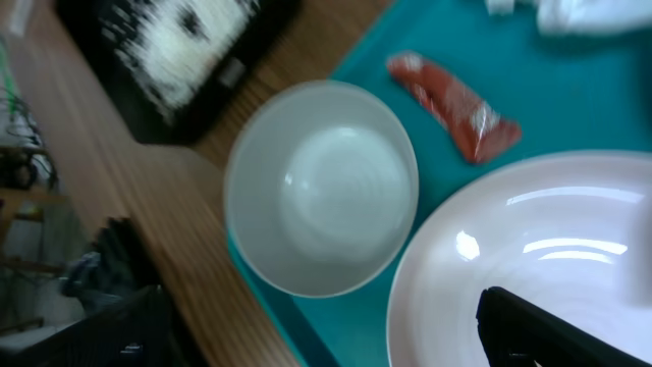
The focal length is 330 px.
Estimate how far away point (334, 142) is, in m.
0.234
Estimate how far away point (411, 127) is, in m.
0.215
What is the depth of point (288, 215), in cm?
23.6
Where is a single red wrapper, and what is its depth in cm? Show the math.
Position in the image: (453, 107)
Edges: (413, 53), (501, 153)
Size in the image = sqrt((501 - 413)^2 + (153 - 53)^2) = 133 px
Actual size ≈ 8.0 cm
Distance = focal length * actual size / size in the image = 330 * 8.0 / 133 = 19.8 cm
